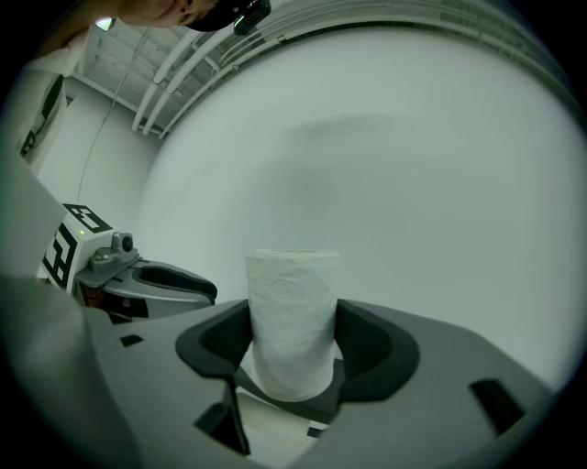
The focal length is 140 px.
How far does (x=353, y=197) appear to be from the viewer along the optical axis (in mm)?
178

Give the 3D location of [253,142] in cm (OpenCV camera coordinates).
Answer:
(-9.7, -21.7, 29.0)

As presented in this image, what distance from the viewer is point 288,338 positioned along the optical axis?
0.221 feet

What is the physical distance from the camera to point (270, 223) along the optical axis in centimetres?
22.4

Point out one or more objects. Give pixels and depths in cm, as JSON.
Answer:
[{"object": "white toilet paper roll", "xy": [293, 317], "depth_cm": 6.6}]

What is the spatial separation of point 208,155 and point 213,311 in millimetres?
500

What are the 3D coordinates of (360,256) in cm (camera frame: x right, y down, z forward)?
(8.3, 3.0, 16.1)

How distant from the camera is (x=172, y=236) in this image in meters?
0.38

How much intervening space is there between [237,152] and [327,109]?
0.773ft

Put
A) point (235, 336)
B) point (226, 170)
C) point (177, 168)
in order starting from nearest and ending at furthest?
point (235, 336)
point (226, 170)
point (177, 168)

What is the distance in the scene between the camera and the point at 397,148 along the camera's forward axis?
0.16 m

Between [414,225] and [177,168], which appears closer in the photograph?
[414,225]

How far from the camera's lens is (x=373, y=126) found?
18.1cm

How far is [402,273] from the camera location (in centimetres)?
13.7

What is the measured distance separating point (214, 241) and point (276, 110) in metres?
0.36

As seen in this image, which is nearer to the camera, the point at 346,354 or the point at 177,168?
the point at 346,354

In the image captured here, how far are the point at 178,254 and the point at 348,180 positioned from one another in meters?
0.48

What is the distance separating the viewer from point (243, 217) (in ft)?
0.83
